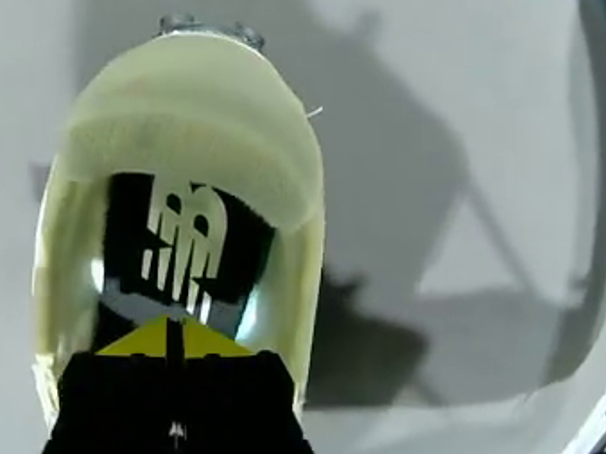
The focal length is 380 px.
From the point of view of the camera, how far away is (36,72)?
12.7 centimetres

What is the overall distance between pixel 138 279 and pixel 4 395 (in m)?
0.15

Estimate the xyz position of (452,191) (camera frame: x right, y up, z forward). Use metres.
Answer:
(0.090, 0.018, 0.212)

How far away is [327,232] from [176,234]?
8.6cm

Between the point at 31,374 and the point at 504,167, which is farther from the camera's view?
the point at 504,167

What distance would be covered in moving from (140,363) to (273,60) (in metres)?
0.14

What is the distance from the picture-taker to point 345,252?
0.20 m

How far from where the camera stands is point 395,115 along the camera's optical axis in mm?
187

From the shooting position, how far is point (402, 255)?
0.21 m

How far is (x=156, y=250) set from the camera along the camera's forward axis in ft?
0.41

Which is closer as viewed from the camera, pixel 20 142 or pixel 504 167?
pixel 20 142

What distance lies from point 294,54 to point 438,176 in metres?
0.10

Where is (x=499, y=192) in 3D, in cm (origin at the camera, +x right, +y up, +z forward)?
(13.2, 1.7, 22.6)

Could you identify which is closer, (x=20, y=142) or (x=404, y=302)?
(x=20, y=142)

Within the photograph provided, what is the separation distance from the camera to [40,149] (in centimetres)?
13.8

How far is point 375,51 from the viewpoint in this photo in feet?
0.57

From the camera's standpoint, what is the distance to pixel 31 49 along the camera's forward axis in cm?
12.3
